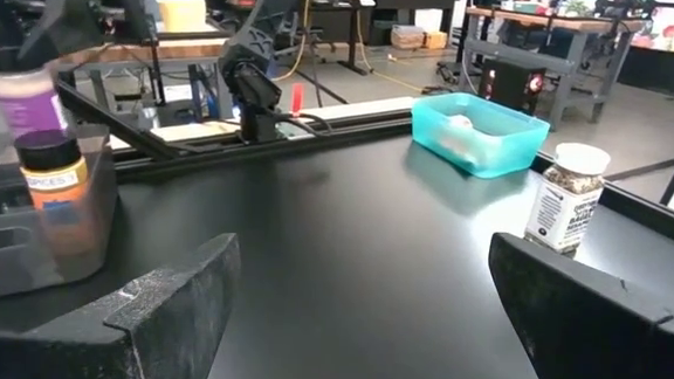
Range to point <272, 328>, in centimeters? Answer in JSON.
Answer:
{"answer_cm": 30.0}
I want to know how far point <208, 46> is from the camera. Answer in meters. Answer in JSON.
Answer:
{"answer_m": 1.352}
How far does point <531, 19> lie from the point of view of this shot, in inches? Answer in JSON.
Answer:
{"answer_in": 118.1}
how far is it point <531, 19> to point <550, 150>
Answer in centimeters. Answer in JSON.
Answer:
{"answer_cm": 111.4}
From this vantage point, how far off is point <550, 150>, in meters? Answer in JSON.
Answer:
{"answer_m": 2.702}
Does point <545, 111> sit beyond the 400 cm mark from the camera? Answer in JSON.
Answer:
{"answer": false}
